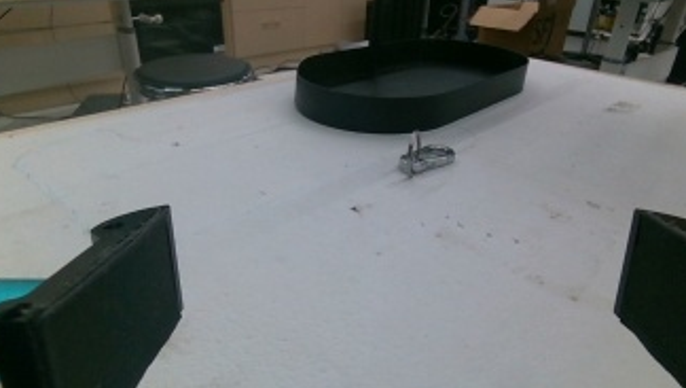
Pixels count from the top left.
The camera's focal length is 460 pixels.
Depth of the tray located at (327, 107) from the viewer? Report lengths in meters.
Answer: 0.37
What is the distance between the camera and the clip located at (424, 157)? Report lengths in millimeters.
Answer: 317
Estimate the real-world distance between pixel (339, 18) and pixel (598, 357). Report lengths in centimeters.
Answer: 326
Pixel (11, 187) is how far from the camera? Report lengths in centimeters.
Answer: 28
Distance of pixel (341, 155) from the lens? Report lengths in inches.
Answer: 13
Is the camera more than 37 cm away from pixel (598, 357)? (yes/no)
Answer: no
